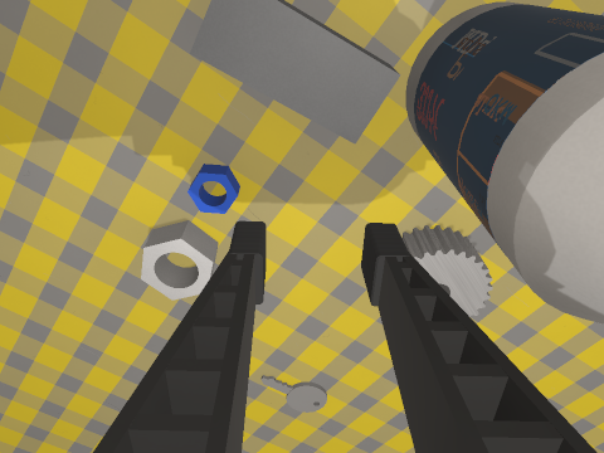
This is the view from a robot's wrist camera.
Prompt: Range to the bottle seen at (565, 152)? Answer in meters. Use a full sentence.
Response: From where the picture was taken, the bottle seen at (565, 152) is about 0.081 m away.

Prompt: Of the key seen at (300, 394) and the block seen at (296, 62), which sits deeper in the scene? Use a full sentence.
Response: From the camera's viewpoint, the farther of the key seen at (300, 394) and the block seen at (296, 62) is the key.

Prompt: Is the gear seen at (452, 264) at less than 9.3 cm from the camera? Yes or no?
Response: No.

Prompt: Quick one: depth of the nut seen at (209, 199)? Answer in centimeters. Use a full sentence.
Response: Relative to the camera, the nut seen at (209, 199) sits at a depth of 19.5 cm.

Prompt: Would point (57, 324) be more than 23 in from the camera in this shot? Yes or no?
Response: No.

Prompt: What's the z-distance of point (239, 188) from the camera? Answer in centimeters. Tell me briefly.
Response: The z-distance from the camera to point (239, 188) is 19.5 cm.

